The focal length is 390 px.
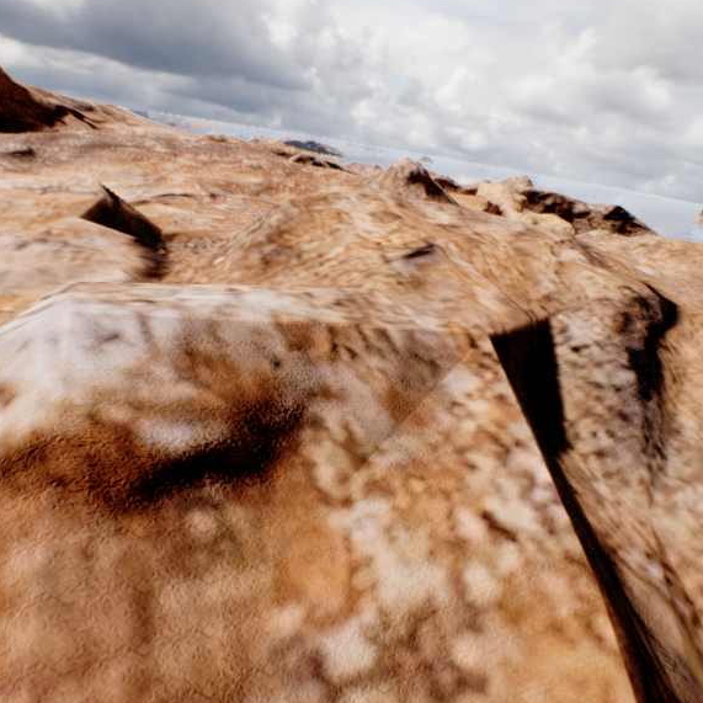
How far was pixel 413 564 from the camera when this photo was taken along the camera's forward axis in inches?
106

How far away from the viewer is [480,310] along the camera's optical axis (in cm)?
498

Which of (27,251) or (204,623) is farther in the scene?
(27,251)

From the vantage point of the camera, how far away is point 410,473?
125 inches

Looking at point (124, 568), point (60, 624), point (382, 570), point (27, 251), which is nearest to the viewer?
point (60, 624)

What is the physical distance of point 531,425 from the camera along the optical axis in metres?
3.99

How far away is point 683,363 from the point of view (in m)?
6.11

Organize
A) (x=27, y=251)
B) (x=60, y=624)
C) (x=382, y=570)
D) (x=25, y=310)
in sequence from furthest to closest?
1. (x=27, y=251)
2. (x=25, y=310)
3. (x=382, y=570)
4. (x=60, y=624)

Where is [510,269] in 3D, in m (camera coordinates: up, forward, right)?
(1.42, 6.72, 2.72)

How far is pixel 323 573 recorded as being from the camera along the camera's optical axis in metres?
2.61

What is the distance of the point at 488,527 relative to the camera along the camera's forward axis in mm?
2813

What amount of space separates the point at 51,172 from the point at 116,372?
55.1 feet

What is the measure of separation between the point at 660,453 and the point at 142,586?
5838 mm

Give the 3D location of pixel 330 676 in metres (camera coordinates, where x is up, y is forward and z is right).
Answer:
(-1.82, 2.26, -0.12)

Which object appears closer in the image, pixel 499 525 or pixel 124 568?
pixel 124 568

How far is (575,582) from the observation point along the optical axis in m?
2.53

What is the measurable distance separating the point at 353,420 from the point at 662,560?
3519 millimetres

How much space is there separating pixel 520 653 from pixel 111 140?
79.1ft

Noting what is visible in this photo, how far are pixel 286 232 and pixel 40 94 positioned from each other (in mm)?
39491

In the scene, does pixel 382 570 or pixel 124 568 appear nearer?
pixel 124 568

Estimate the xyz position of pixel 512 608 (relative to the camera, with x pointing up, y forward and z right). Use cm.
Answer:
(-157, 246, 99)

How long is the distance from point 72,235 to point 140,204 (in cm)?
743

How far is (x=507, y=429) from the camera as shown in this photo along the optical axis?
3.46 m
